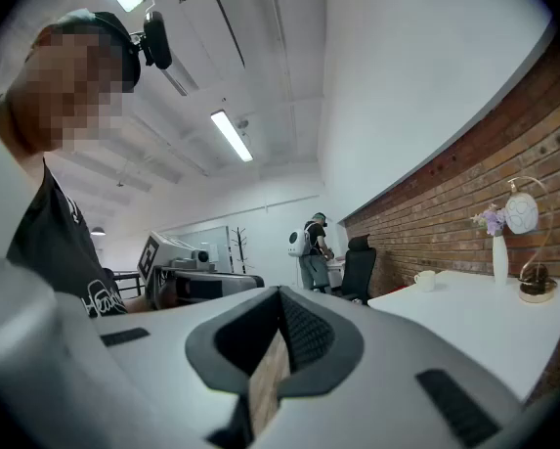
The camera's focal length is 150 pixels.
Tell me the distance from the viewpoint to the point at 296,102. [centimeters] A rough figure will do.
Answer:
177
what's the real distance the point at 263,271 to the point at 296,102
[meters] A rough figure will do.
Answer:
3.36
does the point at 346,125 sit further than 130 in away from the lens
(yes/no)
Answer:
No
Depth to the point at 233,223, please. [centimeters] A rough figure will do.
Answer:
356
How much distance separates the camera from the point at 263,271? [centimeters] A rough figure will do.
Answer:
335
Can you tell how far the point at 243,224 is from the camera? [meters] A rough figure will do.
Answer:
3.52
